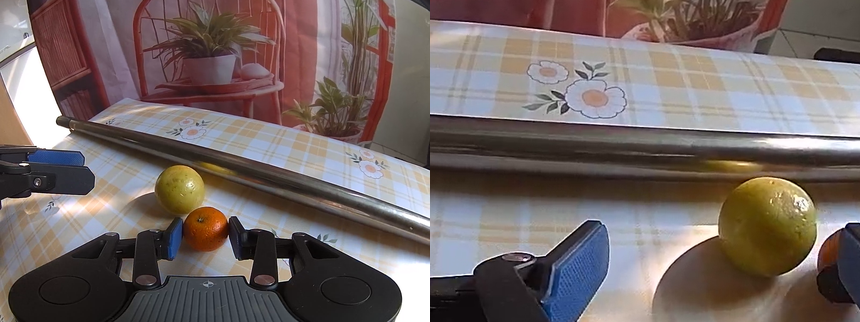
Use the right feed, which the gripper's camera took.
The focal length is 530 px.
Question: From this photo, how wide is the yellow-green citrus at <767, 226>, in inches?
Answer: The yellow-green citrus at <767, 226>: about 1.8 inches.

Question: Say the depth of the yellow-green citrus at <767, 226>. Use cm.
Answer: Close to 23.2 centimetres.

